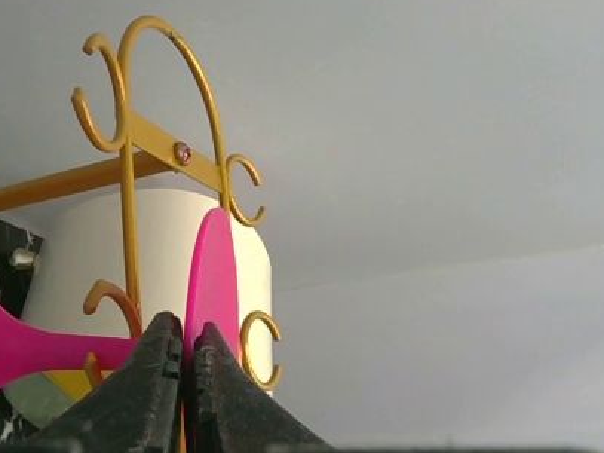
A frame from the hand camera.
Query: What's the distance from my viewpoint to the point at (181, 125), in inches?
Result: Approximately 21.1 inches
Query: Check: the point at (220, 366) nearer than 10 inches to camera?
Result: Yes
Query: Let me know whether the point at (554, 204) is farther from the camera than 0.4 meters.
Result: Yes
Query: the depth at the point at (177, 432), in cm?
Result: Approximately 7.7 centimeters
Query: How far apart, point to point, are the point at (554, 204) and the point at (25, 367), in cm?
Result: Approximately 74.8 centimeters
